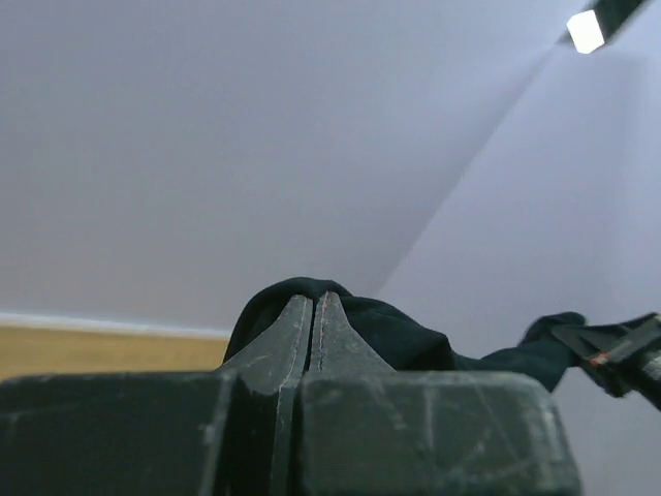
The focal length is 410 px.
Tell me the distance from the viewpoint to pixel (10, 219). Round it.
Close to 55 cm.
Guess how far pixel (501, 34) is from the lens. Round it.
Looks like 73 cm.
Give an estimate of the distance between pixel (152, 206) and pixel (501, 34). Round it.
My estimate is 68 cm.
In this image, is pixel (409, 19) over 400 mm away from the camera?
yep
